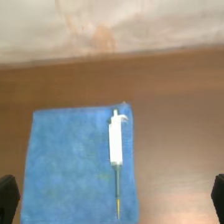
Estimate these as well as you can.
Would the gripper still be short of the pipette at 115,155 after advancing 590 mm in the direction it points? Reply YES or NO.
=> NO
